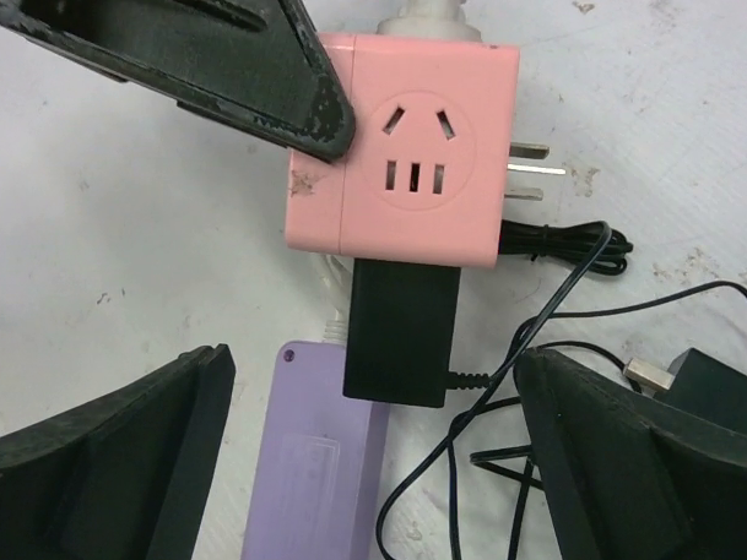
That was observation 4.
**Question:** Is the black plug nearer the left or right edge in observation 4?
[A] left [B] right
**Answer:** B

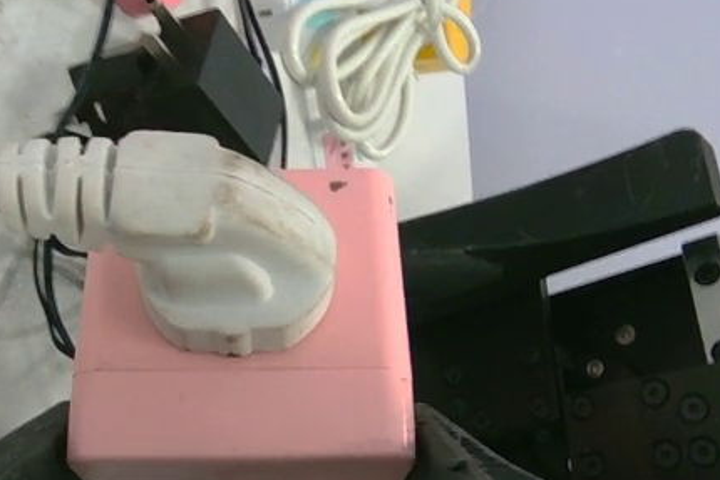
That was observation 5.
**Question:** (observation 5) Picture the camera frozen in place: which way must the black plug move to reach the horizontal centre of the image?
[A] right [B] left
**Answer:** A

